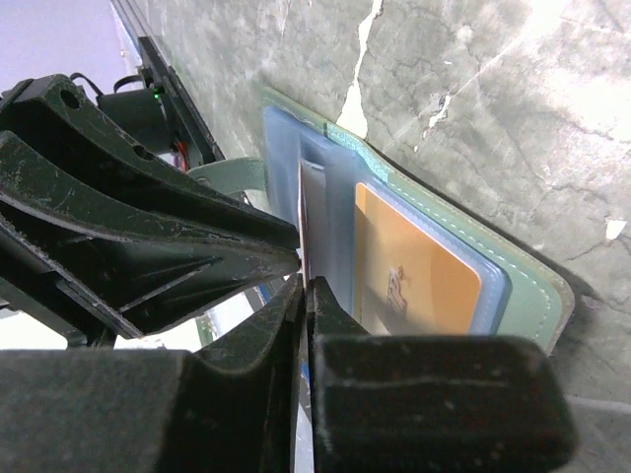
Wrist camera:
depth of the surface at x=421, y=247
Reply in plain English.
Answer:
It's 10.8cm away.
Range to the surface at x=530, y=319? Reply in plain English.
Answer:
That's 8.3cm.
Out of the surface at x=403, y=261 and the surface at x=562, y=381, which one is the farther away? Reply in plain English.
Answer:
The surface at x=403, y=261, I'd say.
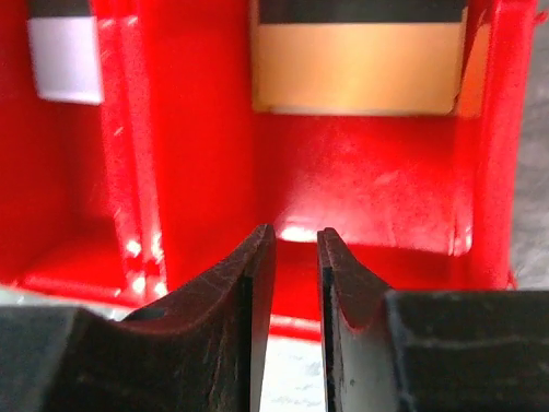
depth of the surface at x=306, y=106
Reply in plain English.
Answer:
It's 19.5cm away.
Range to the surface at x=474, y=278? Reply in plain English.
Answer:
That's 14.3cm.
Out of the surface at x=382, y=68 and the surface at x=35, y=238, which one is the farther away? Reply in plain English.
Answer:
The surface at x=35, y=238, I'd say.
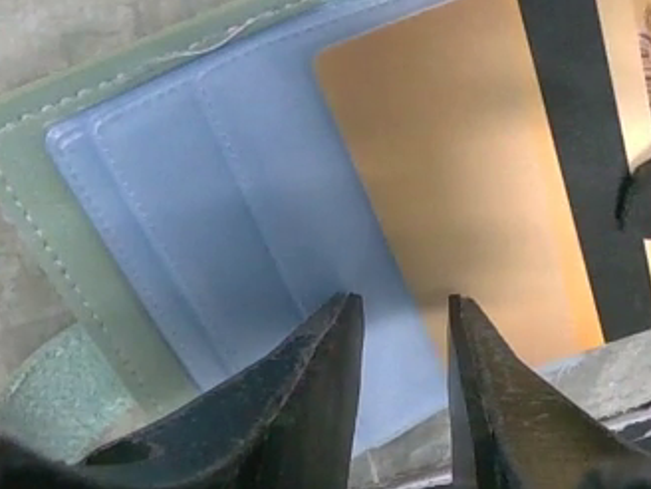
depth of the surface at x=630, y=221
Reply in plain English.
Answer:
It's 14.3cm away.
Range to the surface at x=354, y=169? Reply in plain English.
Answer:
That's 13.5cm.
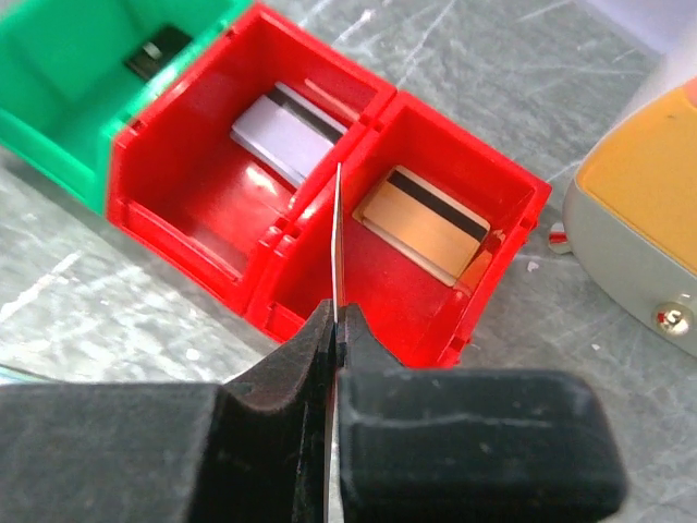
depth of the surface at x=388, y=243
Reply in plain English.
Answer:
It's 33.5cm away.
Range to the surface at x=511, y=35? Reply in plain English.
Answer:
That's 40.7cm.
